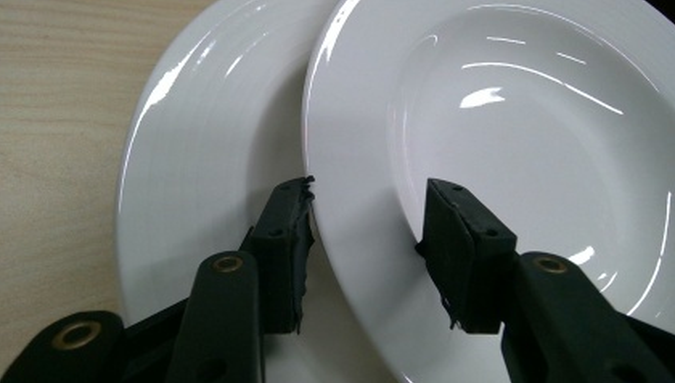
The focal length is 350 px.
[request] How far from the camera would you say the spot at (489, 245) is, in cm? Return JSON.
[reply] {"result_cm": 7.0}
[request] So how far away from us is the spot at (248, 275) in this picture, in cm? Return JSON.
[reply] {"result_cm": 6.4}
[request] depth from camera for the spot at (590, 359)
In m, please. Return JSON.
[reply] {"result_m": 0.047}
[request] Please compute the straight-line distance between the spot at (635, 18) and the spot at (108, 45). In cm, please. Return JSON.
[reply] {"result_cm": 24.7}
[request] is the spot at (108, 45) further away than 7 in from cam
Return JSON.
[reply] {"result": false}
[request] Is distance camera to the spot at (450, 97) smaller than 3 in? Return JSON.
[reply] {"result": false}
